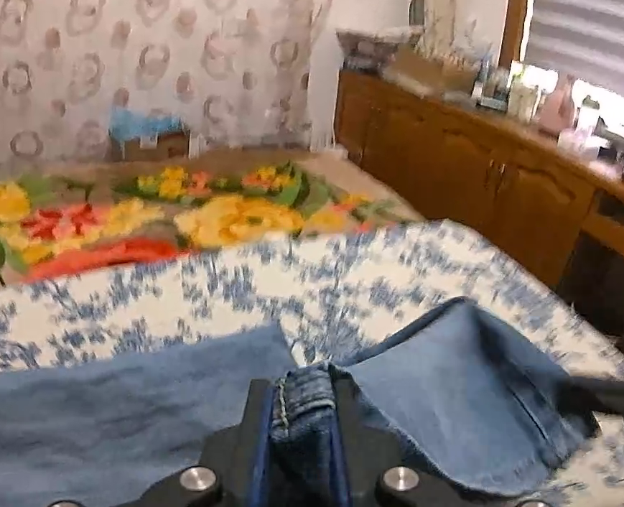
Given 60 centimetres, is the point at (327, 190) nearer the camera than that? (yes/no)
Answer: no
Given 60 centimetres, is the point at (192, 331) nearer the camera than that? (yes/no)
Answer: yes
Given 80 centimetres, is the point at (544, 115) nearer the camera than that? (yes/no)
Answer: no
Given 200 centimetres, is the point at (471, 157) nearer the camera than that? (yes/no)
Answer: yes
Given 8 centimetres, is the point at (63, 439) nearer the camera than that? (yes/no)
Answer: no
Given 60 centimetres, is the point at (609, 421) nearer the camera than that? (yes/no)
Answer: yes
